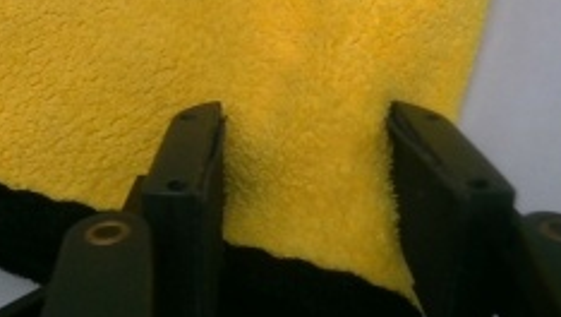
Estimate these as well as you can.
pixel [432, 270] distance from viewpoint (centimeters):
8
measured depth of pixel [221, 114] (centimeters):
9
closer: pixel [351, 250] or pixel [471, 63]:
pixel [351, 250]
pixel [118, 178] observed depth (centimeters):
9
estimated 3D distance, pixel [118, 178] to pixel [351, 250] (centimeters):
4
depth at pixel [250, 188] (centimeters):
10
pixel [339, 226] depth value (centimeters):
9
